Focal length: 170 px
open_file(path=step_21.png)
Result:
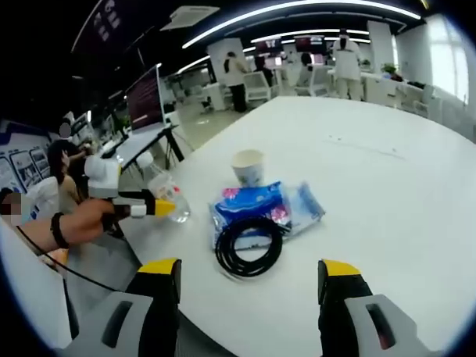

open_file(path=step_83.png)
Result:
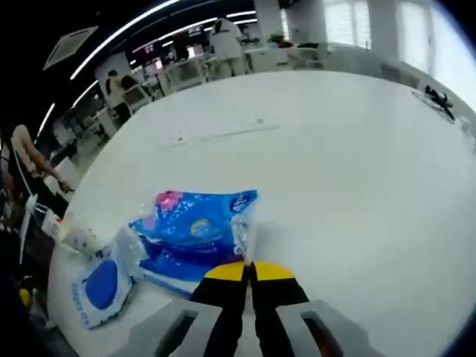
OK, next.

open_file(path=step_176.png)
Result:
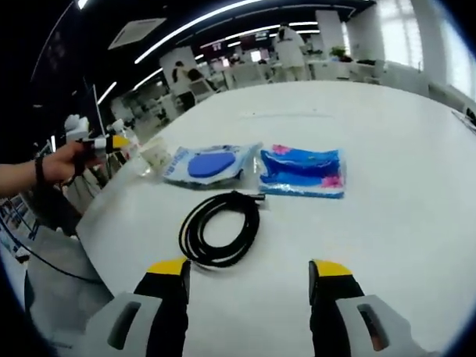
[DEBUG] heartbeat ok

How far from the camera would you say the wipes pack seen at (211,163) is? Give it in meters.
0.333 meters.
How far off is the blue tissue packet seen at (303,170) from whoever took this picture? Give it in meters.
0.240 meters.
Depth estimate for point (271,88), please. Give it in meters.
0.821 meters.
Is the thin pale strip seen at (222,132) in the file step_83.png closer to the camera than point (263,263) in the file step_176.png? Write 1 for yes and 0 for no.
0
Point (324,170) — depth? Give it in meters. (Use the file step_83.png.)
0.239 meters.
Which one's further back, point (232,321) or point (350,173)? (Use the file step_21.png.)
Point (350,173).
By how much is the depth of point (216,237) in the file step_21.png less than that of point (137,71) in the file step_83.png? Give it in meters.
2.150 meters.
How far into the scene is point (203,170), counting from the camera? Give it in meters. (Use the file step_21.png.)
0.521 meters.
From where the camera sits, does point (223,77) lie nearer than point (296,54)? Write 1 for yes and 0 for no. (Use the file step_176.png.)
0
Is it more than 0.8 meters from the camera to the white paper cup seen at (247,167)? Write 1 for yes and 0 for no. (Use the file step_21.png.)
0
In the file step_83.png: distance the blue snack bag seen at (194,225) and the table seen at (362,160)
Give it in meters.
0.287 meters.
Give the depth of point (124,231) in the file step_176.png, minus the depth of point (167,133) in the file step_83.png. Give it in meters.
-0.185 meters.
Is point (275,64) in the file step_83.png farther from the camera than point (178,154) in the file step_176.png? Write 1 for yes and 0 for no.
1
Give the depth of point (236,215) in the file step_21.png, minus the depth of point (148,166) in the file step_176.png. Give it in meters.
-0.137 meters.
